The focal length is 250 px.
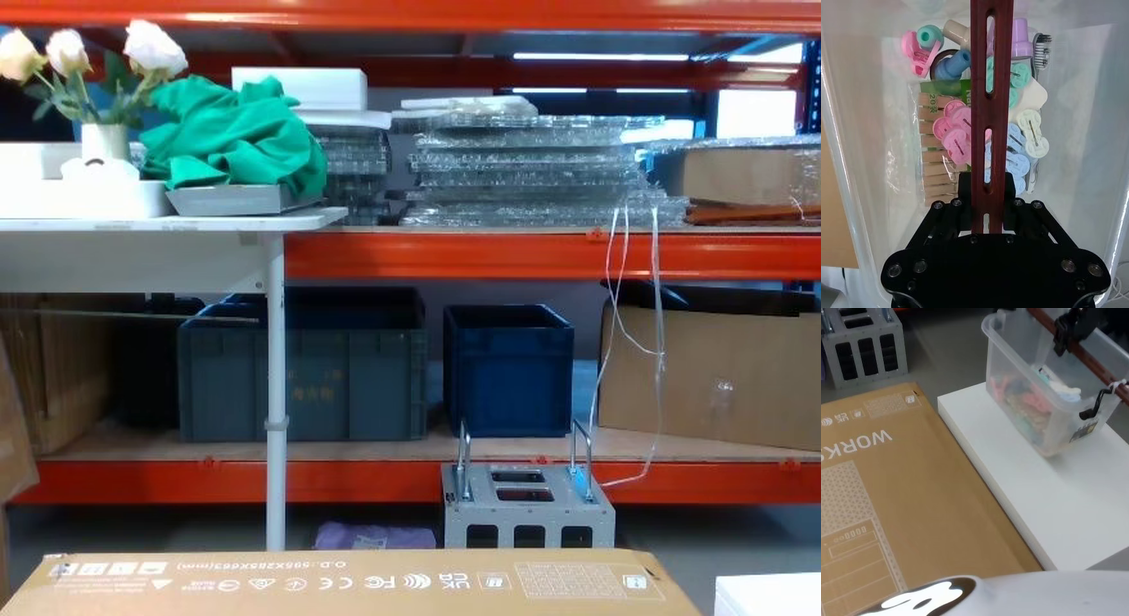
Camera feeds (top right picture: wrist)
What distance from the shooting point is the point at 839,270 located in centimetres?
65.8

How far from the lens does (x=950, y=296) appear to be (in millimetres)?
96

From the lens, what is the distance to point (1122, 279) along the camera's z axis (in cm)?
114.4

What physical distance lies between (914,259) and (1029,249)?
0.173 feet

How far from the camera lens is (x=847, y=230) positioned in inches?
18.41

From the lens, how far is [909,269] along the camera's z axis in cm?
10.7

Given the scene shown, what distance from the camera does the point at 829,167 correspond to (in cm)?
43.0

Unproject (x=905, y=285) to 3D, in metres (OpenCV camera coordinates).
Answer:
(-0.028, 0.053, 0.100)

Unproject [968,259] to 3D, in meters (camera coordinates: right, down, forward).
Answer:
(-0.003, 0.047, 0.112)

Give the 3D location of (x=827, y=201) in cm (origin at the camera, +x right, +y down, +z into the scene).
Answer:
(-26.9, 8.8, 44.9)

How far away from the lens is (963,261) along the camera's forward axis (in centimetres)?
11.0

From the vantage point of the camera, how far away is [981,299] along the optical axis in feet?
0.313

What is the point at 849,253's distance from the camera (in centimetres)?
48.2
